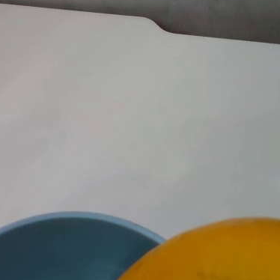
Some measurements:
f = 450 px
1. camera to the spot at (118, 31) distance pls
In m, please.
Roughly 0.590 m
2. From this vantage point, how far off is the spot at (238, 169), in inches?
Roughly 15.5 in
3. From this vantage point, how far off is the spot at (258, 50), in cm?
Roughly 48.6 cm
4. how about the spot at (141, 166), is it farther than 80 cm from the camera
Nope
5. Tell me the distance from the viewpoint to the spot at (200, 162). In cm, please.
Roughly 40.9 cm
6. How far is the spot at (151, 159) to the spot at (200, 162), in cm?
Roughly 4.8 cm
